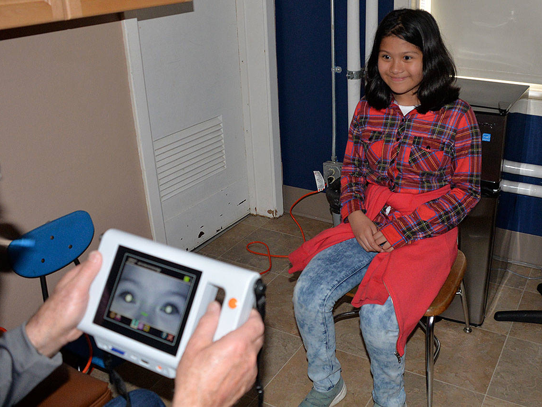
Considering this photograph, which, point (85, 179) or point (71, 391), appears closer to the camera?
point (71, 391)

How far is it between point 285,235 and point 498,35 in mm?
1450

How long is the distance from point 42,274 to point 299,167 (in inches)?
67.8

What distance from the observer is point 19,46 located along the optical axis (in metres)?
2.02

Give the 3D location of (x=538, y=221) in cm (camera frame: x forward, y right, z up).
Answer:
(262, 124, -8)

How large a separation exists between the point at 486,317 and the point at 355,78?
1212 mm

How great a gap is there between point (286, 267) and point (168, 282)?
1.79 metres

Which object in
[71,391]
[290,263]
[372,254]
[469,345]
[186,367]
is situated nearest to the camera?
[186,367]

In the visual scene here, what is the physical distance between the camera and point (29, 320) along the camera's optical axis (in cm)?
109

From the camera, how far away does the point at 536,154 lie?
8.26 feet

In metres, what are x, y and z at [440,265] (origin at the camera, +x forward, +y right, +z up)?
(1.80, 0.53, -0.19)

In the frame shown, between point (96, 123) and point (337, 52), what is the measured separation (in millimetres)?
1240

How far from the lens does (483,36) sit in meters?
2.48

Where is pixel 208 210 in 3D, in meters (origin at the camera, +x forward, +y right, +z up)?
(3.09, -0.34, -0.04)

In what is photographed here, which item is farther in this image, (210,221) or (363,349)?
(210,221)

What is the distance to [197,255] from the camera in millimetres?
1056

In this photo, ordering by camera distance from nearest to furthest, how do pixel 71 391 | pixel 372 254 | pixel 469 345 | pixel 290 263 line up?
pixel 71 391 < pixel 372 254 < pixel 469 345 < pixel 290 263

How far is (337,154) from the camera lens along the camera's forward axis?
308cm

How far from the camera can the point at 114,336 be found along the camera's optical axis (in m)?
1.09

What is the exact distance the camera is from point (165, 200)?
9.19ft

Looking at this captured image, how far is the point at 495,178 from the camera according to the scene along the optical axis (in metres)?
2.07

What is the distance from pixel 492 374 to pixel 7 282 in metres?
1.82
